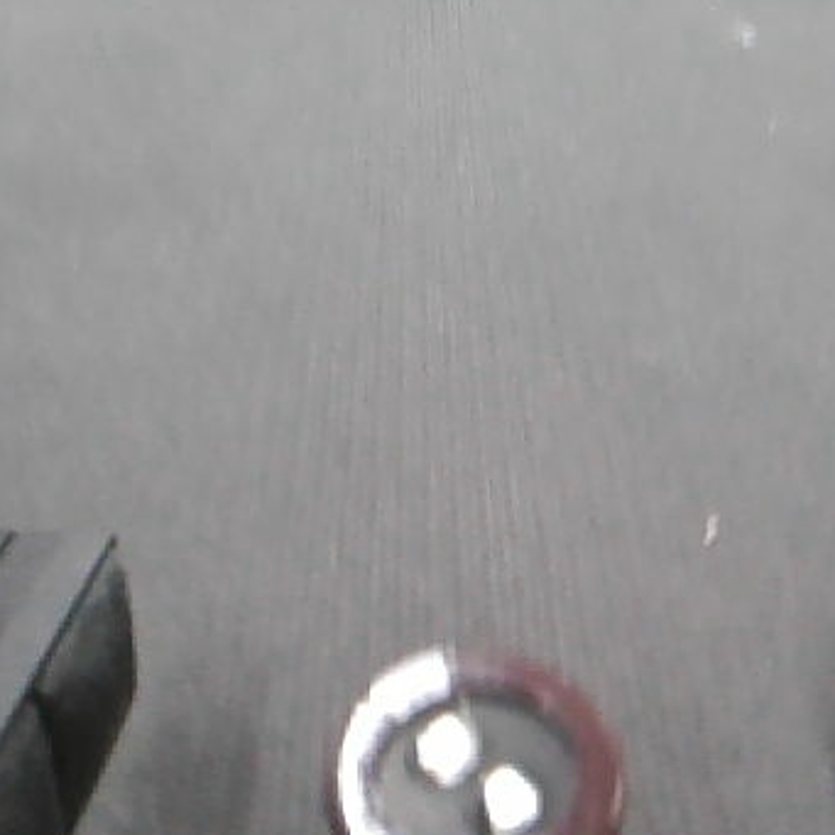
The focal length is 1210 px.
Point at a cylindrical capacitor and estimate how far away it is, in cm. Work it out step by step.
Position in the image: (478, 765)
Opposite edges: (329, 779), (623, 779)
Size in pixels = 623 − 329 = 294 px
True size ≈ 3.0 cm
Distance from the camera = focal length × true size ÷ size in pixels = 1210 × 3.0 ÷ 294 = 12.3 cm
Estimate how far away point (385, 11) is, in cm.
39.8
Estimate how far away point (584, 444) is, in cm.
22.6
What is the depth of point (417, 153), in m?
0.318
